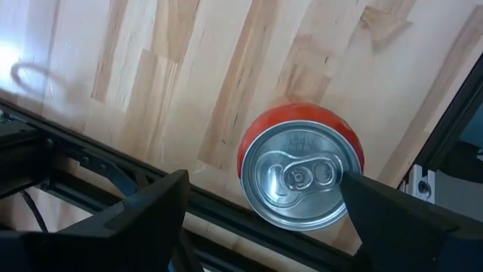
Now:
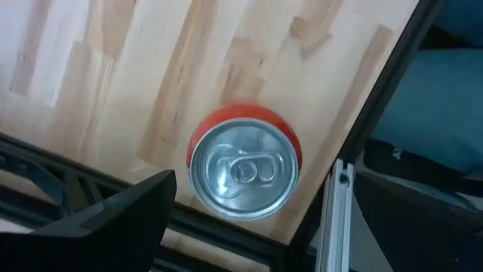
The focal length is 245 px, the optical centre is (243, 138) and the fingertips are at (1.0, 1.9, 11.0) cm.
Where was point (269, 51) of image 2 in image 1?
[335, 47]
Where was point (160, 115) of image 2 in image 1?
[220, 119]
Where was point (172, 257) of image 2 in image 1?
[230, 258]
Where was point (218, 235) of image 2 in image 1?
[277, 240]
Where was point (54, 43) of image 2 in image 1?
[126, 53]
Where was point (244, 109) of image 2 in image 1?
[298, 111]
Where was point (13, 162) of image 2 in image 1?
[96, 162]
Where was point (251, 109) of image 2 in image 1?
[307, 110]
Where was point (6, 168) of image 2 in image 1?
[90, 167]
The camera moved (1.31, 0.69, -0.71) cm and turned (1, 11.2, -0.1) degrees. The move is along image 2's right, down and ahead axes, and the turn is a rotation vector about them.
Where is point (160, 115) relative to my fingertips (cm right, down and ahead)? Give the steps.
In image 1: (220, 119)
Lens distortion: small, but the parallax is too slight for a reliable depth
Estimated depth: about 24.1 cm
Right of the camera = (x - centre x) * depth / focal length = (160 - 243) * 24.1 / 245 = -8.2 cm
Down from the camera = (y - centre y) * depth / focal length = (115 - 138) * 24.1 / 245 = -2.3 cm
Offset = (right, down, depth) - fingertips = (-8.2, -2.3, 24.1) - (1.0, 1.9, 11.0) = (-9.2, -4.2, 13.1) cm
Would closing now pinch that exact spot? no
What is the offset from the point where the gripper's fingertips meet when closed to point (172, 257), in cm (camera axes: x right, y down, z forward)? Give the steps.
In image 1: (230, 258)
Lens distortion: small
With the camera's turn undone = (230, 258) rotated by (-1, -11.2, 0.1) degrees = (180, 267)
Disparity in y = 267 - 257 = 10 px
Pixels from centre = 267 - 138 = 129 px
Depth = (focal length * move down - pixels from centre * move ahead) / disparity = (245 * 0.69 - 129 * (-0.71)) / 10 = (169.05 - (-91.59)) / 10 = 260.64 / 10 = 26.1 cm
Right of the camera: about -7.7 cm
Down from the camera: about 12.8 cm
Offset = (right, down, depth) - fingertips = (-7.7, 12.8, 26.1) - (1.0, 1.9, 11.0) = (-8.7, 10.9, 15.1) cm
Would closing now pinch that exact spot? no
